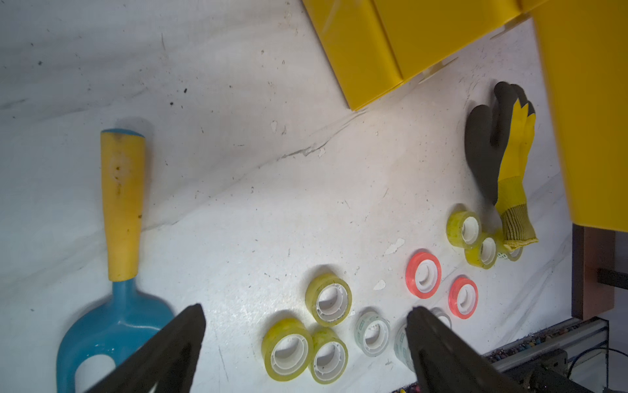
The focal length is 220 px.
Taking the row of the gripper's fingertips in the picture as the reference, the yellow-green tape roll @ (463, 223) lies above it.
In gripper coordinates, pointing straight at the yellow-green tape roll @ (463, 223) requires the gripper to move down.
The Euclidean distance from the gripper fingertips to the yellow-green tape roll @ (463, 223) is 11.3 inches.
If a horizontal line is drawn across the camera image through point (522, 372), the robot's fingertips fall above it.
